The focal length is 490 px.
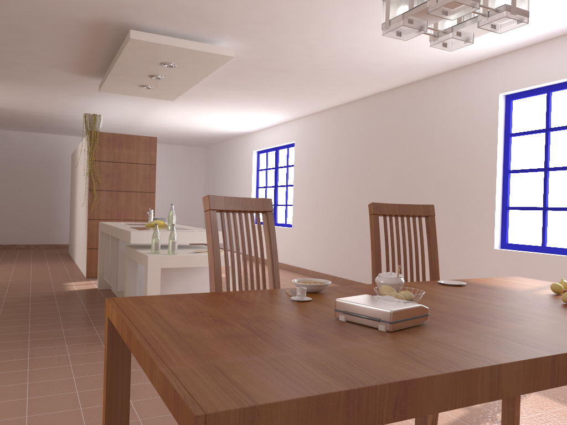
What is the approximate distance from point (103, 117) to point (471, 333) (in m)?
8.25

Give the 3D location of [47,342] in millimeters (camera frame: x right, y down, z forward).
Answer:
(-1703, 942, 3548)

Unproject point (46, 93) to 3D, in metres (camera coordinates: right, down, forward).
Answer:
(-3.24, -1.62, 6.71)

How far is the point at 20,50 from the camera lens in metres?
4.81

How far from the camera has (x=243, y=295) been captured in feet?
5.14

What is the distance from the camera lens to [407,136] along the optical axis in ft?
18.5

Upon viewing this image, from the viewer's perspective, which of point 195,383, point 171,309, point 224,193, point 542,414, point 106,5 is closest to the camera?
point 195,383

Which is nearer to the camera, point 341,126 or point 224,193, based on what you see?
point 341,126

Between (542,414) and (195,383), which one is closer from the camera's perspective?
(195,383)

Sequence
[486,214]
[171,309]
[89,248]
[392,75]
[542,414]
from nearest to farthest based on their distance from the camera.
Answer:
[171,309] < [542,414] < [486,214] < [392,75] < [89,248]

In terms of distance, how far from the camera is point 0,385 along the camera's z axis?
2694mm

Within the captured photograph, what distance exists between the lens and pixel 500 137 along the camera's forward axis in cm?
455

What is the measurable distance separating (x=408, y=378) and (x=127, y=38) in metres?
3.97

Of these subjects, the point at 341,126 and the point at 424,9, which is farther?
the point at 341,126

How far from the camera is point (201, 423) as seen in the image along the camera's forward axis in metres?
0.66

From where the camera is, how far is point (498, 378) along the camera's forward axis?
92 centimetres

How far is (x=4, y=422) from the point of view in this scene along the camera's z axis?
2.25 m

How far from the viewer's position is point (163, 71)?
4.92 meters

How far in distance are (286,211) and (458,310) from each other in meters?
7.12

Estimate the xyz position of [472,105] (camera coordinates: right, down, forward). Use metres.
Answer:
(1.85, -1.04, 4.81)

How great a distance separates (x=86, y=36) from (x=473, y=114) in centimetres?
368

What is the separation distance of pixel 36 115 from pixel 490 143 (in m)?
7.37

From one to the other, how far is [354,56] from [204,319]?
400cm
